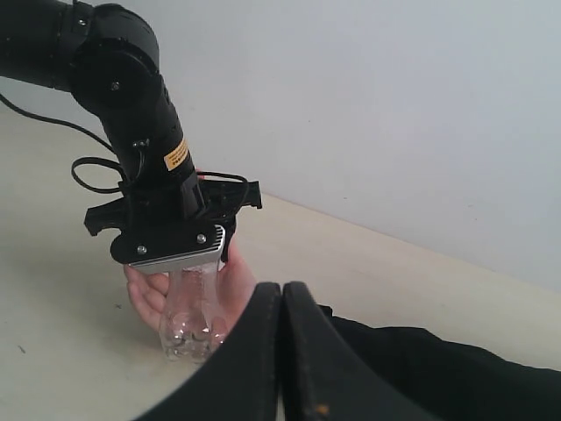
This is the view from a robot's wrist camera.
Can you tell me whether the pale wall at (x=395, y=114) or the point at (x=53, y=14) is closer to the camera? Format: JSON
=> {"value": "point at (x=53, y=14)"}
Identify whichever of the point at (x=512, y=285) and the point at (x=22, y=316) lies farther from the camera. Format: JSON
=> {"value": "point at (x=512, y=285)"}
What is the distance between the point at (x=22, y=316) and the pale wall at (x=395, y=114), measured point to point, in cm? Format: JSON
=> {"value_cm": 57.4}
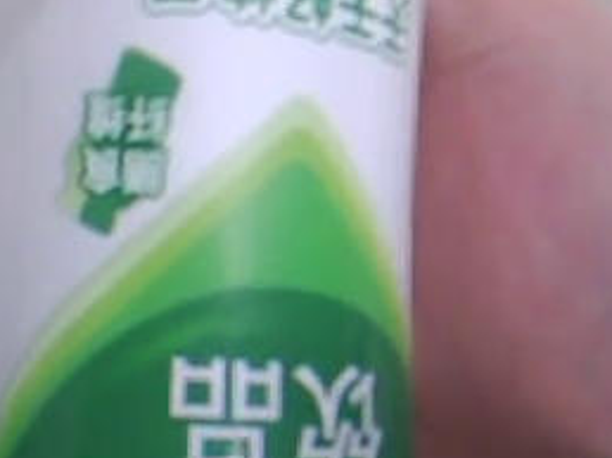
Can you tell me whether the point at (x=551, y=221) or the point at (x=283, y=100) is closer to the camera? Format: JSON
=> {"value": "point at (x=283, y=100)"}
Identify whichever of the point at (x=250, y=32) and the point at (x=530, y=103) lies farther from the camera. Format: JSON
=> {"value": "point at (x=530, y=103)"}
What is the distance between the point at (x=136, y=231) and the point at (x=250, y=32), measured point to point, in cm? Format: JSON
=> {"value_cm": 1.9}
